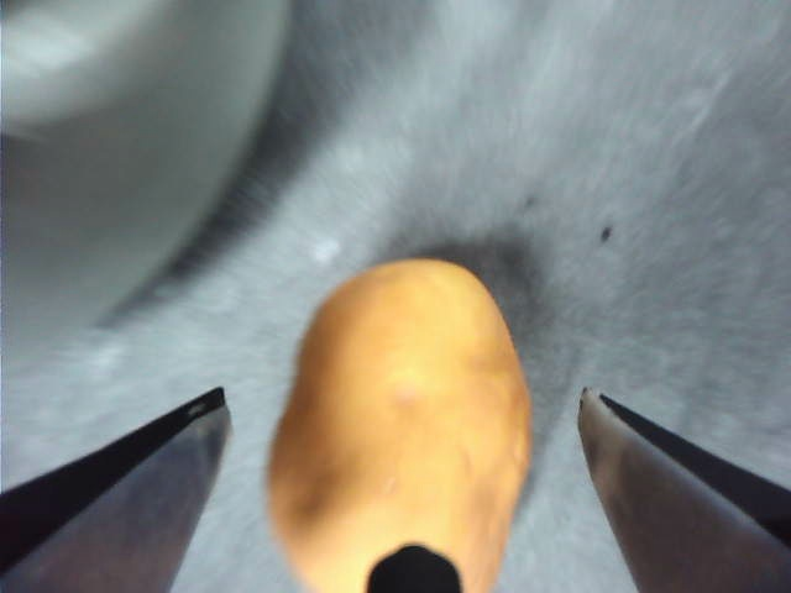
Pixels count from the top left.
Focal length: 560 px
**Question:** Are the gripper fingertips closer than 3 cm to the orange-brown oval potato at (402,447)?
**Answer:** Yep.

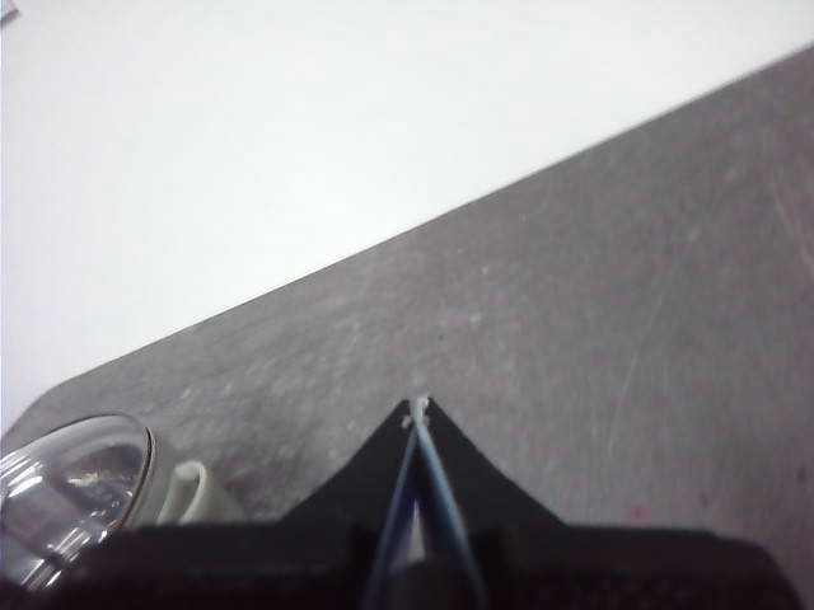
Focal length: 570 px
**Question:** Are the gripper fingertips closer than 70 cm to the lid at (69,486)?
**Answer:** Yep.

